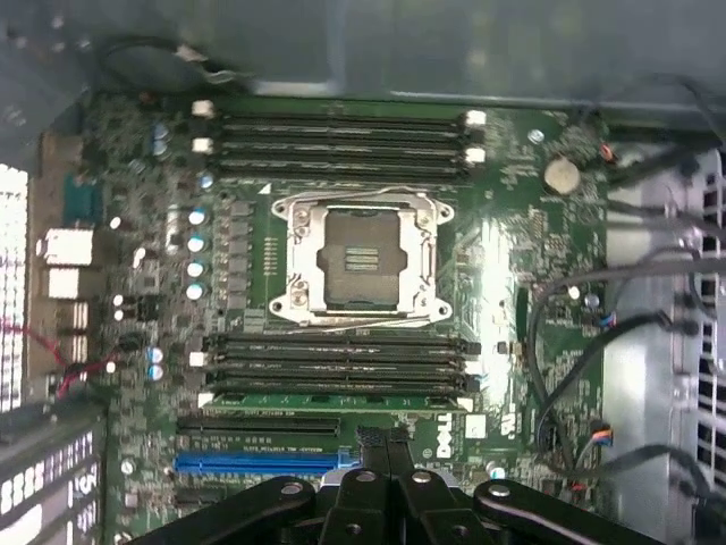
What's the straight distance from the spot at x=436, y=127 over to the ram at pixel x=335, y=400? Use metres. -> 0.162 metres
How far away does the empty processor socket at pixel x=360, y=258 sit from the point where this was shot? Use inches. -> 10.0 inches
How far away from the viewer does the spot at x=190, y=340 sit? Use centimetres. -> 25.4 centimetres
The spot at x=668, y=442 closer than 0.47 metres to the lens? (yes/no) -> Yes
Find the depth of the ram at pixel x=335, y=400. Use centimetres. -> 23.9 centimetres
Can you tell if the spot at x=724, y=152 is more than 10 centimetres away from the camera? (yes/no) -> Yes
